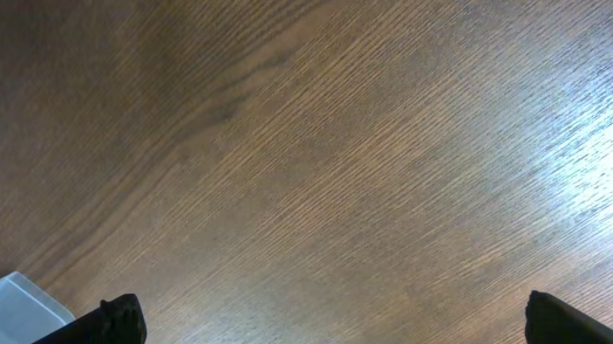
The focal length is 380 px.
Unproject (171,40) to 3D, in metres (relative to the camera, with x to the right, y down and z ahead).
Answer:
(-0.081, -0.079, 0.233)

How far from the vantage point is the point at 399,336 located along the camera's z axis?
0.285 metres

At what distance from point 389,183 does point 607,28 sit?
0.146 meters

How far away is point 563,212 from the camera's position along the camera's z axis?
23.4 centimetres

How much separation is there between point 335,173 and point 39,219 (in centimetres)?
22.8

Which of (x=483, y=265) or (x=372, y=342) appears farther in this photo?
(x=372, y=342)

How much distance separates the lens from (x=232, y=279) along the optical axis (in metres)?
0.287

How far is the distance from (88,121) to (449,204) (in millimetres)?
245

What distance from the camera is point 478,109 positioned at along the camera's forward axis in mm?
220

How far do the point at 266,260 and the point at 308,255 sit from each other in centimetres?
3.1

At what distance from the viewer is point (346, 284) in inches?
10.84

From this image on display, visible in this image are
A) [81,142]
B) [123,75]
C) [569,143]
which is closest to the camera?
[569,143]

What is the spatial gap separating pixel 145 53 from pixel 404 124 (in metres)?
0.165

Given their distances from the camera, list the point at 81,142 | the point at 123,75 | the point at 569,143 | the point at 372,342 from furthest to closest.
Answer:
the point at 372,342 > the point at 81,142 > the point at 123,75 > the point at 569,143

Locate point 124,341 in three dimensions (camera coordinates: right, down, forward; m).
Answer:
(-0.043, 0.040, 0.091)

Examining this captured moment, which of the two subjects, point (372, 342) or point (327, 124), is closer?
point (327, 124)

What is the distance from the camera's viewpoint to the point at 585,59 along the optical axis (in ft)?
0.664

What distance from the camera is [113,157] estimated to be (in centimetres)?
26.7

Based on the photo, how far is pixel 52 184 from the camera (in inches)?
11.08

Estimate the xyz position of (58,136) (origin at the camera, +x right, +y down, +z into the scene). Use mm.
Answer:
(-170, -24, 268)

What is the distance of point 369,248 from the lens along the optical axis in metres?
0.263

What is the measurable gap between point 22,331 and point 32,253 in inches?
3.22

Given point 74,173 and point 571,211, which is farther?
point 74,173
